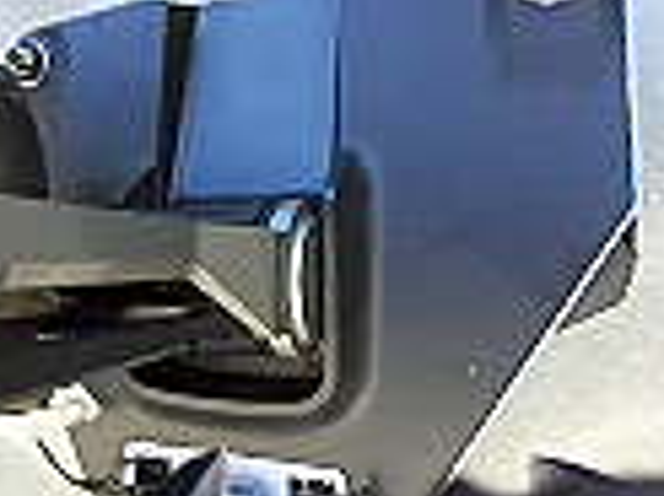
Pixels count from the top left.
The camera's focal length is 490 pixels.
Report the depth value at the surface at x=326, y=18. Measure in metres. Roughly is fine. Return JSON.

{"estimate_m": 0.45}

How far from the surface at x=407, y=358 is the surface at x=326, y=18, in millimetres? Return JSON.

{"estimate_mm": 310}

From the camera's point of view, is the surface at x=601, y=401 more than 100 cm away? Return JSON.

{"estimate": false}

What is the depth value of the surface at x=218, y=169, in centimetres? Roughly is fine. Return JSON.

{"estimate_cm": 48}

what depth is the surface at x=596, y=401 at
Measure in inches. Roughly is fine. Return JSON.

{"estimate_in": 25}

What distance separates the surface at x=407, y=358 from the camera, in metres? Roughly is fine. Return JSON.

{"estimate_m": 0.38}

